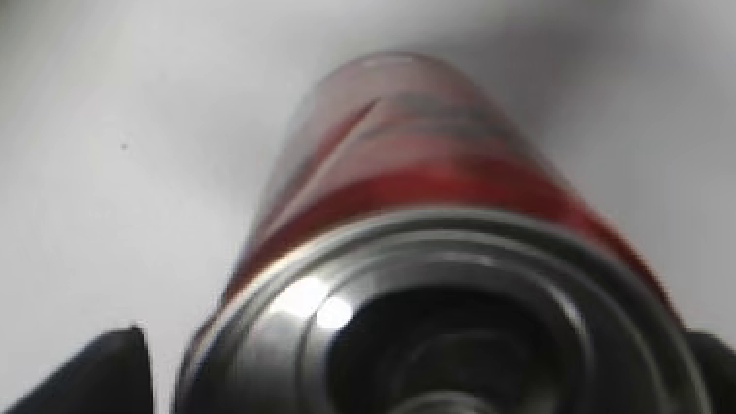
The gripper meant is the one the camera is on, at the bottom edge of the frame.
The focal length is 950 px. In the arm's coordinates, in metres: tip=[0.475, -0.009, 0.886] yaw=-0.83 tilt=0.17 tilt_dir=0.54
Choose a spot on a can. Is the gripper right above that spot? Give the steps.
Can: pixel (437, 413)
Going straight down, the gripper lands at: (398, 398)
Gap right in the image ≈ 0.002 m
Gap up in the image ≈ 0.014 m
Image right, in the arm's axes = (cos(yaw), sin(yaw)) = (cos(-0.83), sin(-0.83)) = (0.675, -0.738)
Image up, in the arm's axes = (-sin(yaw), cos(yaw)) = (0.738, 0.675)
Move = gap right × image right + gap up × image up = 0.002 × (0.675, -0.738) + 0.014 × (0.738, 0.675) = (0.012, 0.008) m
New position = tip + move = (0.475, -0.009) + (0.012, 0.008) = (0.487, -0.001) m
Length of the move = √(0.012² + 0.008²) = 0.014 m
Lined up (within 0.02 m)? 0.014 < 0.02, so yes
